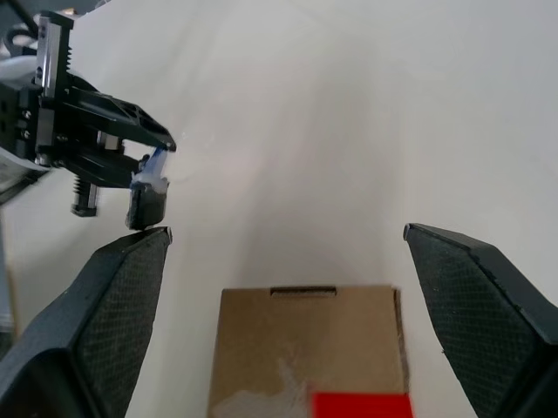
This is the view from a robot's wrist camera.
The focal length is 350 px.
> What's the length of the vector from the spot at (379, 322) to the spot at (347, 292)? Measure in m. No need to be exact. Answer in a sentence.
The 3D distance between the spot at (379, 322) and the spot at (347, 292) comes to 0.02 m.
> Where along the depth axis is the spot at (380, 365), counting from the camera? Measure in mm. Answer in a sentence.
Seen from the camera, the spot at (380, 365) lies at a depth of 131 mm.
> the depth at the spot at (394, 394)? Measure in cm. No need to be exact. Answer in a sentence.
The z-distance from the camera to the spot at (394, 394) is 12 cm.
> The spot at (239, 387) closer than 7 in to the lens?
yes
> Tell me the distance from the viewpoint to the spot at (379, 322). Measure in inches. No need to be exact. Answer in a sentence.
The depth of the spot at (379, 322) is 5 in.
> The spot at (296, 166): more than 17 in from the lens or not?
no
